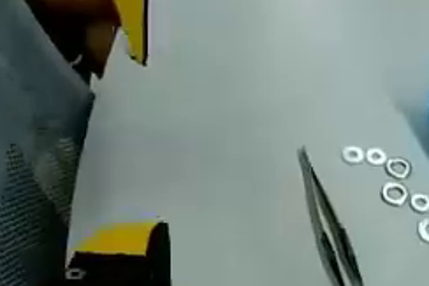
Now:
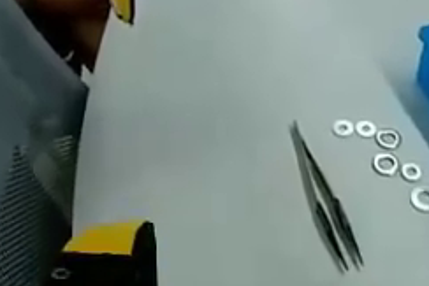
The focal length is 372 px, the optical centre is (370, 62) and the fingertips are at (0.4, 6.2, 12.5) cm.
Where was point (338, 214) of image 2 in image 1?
[343, 244]
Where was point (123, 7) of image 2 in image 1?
[137, 49]
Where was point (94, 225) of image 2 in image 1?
[107, 225]
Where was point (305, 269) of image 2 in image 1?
out of view
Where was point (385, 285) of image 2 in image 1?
out of view
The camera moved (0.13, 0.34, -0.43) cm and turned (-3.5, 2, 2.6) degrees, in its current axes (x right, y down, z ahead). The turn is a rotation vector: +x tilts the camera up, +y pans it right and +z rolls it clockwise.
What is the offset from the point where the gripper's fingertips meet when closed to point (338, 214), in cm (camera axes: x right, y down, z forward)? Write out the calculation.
Match in image 1: (343, 244)
Lens distortion: too large to triangulate
Depth: about 22.4 cm
Right of the camera: about -2.0 cm
Down from the camera: about 9.8 cm
Offset = (right, down, depth) - fingertips = (-2.0, 9.8, 22.4) - (0.4, 6.2, 12.5) = (-2.4, 3.6, 9.9) cm
Would closing now pinch that exact spot? no
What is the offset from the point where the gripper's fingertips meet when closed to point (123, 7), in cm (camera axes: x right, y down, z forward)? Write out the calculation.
Match in image 1: (137, 49)
Lens distortion: too large to triangulate
Depth: about 15.6 cm
Right of the camera: about -12.4 cm
Down from the camera: about -2.8 cm
Offset = (right, down, depth) - fingertips = (-12.4, -2.8, 15.6) - (0.4, 6.2, 12.5) = (-12.8, -9.0, 3.1) cm
Would closing now pinch that exact spot? no
